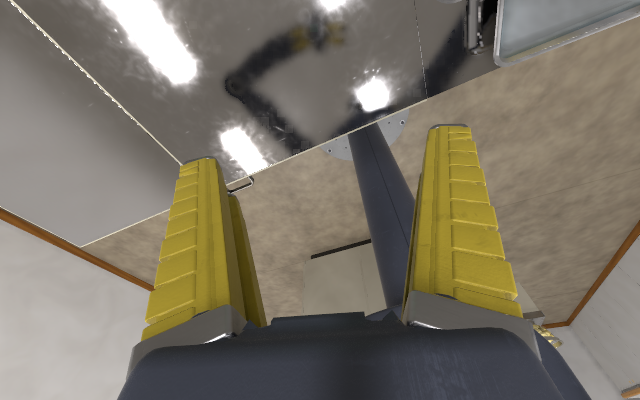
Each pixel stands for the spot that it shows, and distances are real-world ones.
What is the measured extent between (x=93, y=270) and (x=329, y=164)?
2389 mm

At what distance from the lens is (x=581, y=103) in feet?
3.984

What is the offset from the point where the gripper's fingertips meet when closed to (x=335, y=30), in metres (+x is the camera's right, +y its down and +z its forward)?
(0.022, -0.244, 0.203)

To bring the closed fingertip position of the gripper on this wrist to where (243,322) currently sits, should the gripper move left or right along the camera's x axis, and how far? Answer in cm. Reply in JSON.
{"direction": "left", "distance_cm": 2.4}

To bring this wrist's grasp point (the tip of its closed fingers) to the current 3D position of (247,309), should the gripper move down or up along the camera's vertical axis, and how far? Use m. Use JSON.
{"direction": "down", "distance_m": 0.065}

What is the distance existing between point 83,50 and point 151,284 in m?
2.804

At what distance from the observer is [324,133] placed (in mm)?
461

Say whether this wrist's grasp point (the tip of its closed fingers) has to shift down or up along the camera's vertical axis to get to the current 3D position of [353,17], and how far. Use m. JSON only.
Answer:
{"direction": "up", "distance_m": 0.255}

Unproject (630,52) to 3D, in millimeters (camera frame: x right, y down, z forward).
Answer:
(1463, -695, 1059)

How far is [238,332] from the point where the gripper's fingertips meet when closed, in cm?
10.4

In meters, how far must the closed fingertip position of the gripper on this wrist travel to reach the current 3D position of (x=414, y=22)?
0.350

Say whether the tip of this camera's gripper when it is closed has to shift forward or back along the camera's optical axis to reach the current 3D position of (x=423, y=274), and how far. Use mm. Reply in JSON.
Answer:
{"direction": "back", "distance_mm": 83}

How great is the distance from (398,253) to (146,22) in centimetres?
59.8

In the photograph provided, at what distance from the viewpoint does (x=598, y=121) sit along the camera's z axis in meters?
1.283

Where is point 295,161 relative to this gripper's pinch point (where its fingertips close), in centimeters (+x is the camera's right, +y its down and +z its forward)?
(-15.8, -22.7, 128.9)

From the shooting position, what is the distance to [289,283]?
247.7cm

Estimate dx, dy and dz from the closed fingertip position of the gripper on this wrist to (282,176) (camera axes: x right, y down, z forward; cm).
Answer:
(-25.4, -13.9, 136.7)

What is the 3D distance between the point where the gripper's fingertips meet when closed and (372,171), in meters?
0.602

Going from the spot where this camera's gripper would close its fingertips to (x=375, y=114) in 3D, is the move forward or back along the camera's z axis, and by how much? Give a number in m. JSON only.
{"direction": "forward", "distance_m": 0.291}

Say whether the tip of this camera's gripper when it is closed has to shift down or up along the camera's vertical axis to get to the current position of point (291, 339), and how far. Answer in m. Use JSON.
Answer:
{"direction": "down", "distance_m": 0.052}
